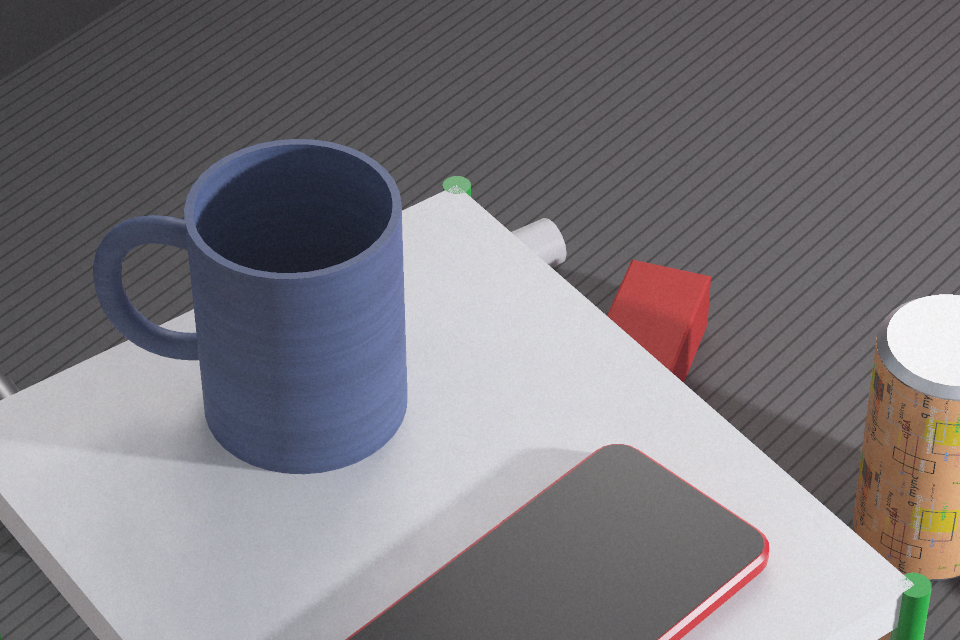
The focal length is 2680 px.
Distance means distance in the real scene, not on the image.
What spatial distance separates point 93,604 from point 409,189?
0.554 m

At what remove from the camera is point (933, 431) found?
1.146 meters

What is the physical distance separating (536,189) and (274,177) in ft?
1.604

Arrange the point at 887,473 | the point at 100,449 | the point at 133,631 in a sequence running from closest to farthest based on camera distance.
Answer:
the point at 133,631 → the point at 100,449 → the point at 887,473

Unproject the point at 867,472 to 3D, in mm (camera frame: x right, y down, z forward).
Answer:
(173, 68, 1195)

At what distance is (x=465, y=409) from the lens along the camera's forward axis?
0.966m

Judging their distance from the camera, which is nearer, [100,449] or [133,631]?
[133,631]

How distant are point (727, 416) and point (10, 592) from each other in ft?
1.148

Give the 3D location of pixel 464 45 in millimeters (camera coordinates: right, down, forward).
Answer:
(-9, -155, 1512)

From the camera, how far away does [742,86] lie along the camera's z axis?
4.865 feet

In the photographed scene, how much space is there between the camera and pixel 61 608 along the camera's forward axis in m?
1.204

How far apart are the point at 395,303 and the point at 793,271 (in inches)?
19.24

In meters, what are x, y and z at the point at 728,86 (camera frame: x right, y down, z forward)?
(0.138, -0.129, 1.483)

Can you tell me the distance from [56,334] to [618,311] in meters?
0.282

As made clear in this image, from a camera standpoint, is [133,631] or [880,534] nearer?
[133,631]

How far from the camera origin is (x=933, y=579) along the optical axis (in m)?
1.208

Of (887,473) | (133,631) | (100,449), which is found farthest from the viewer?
(887,473)

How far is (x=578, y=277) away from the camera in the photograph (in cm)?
136.7

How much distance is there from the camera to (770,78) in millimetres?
1488

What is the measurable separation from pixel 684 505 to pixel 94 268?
8.71 inches

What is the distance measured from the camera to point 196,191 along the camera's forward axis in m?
0.913

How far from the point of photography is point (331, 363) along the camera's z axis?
90.9cm
